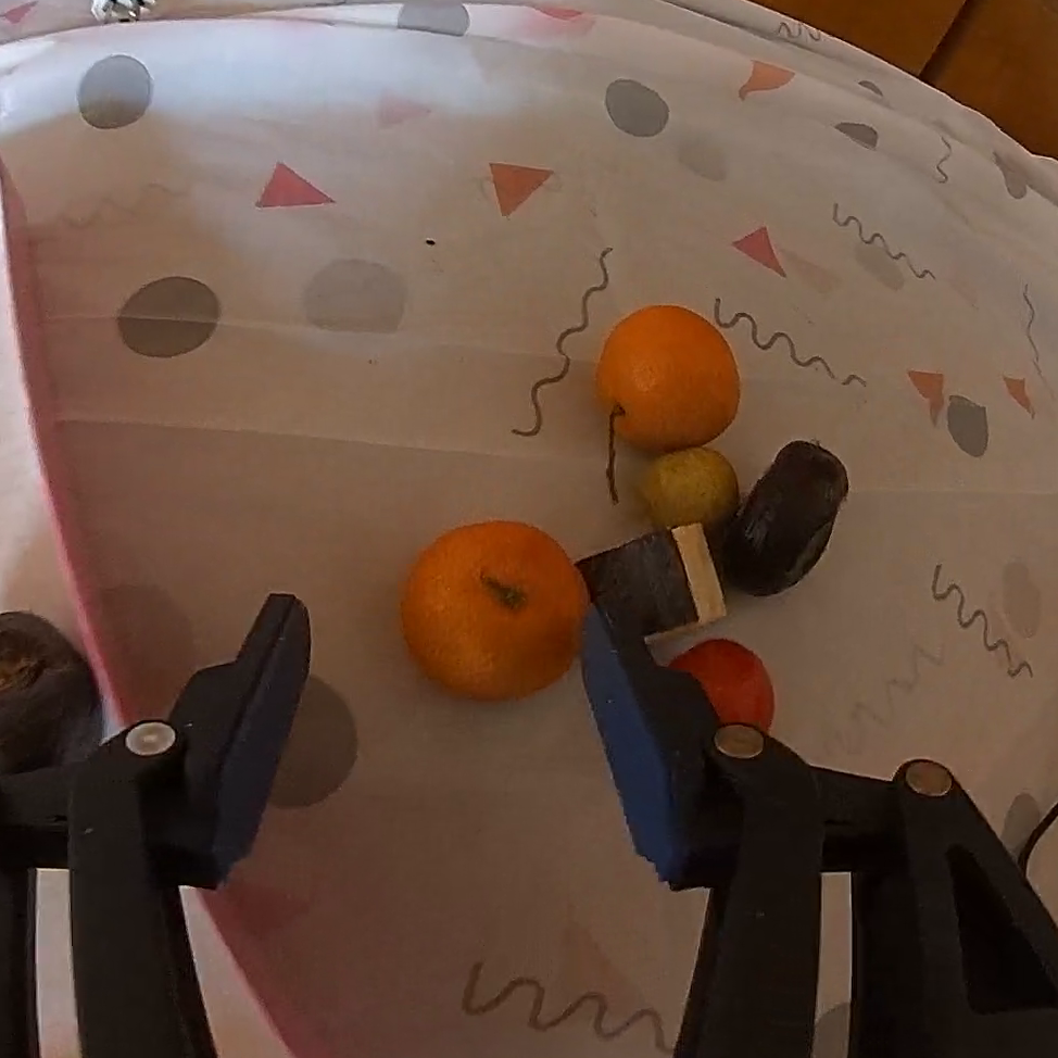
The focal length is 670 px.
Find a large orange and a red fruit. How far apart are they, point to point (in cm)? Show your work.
Large orange: pixel (494, 601), depth ≈ 12.6 cm
Red fruit: pixel (730, 675), depth ≈ 13.8 cm
Difference in the image plane ≈ 6.1 cm
Depth difference = 13.8 − 12.6 = 1.2 cm
Distance = √(difference in the image plane² + depth difference²) = √(6.1² + 1.2²) = 6.2 cm
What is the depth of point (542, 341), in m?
0.20
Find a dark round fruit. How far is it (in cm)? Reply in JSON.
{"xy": [784, 523], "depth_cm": 15.0}
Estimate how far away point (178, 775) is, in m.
0.07
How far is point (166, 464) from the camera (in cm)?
16.1
